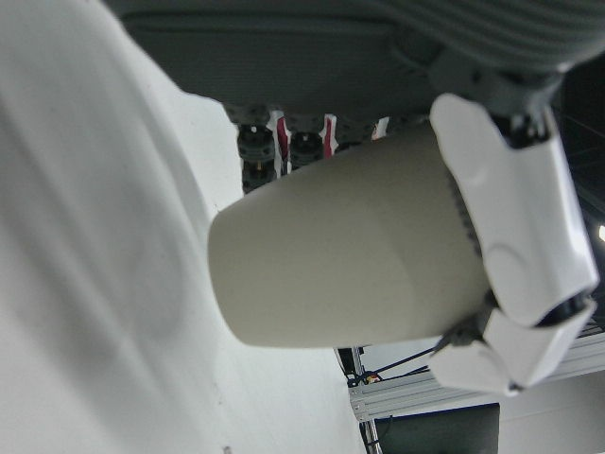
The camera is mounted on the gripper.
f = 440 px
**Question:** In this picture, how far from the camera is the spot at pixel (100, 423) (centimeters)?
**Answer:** Around 14.1 cm

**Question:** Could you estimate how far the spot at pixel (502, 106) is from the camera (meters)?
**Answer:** Around 0.075 m

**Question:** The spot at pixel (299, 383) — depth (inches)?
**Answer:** Around 18.6 in

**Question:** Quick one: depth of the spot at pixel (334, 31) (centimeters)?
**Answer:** Around 8.0 cm

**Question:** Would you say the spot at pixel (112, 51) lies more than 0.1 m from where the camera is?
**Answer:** Yes

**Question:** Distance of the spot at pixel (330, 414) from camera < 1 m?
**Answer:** Yes

